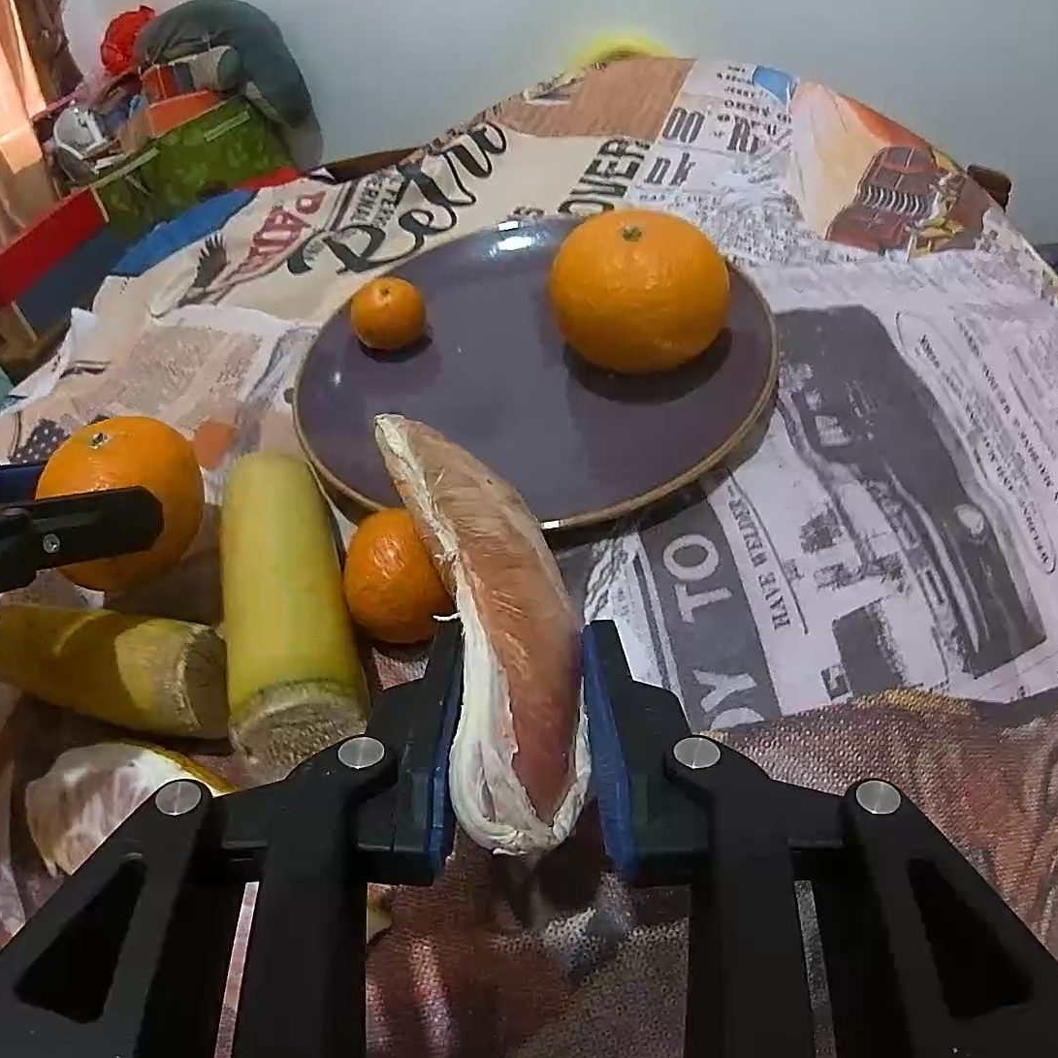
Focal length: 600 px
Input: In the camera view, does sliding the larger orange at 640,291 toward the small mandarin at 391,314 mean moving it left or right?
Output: Left
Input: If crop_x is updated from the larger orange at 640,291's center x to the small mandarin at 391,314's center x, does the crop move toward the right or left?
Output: Left
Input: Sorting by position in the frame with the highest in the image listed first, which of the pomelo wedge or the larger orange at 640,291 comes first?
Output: The larger orange
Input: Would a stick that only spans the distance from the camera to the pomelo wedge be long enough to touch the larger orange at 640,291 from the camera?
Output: No
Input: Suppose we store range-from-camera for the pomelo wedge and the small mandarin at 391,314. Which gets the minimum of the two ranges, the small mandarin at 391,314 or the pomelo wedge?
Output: The pomelo wedge
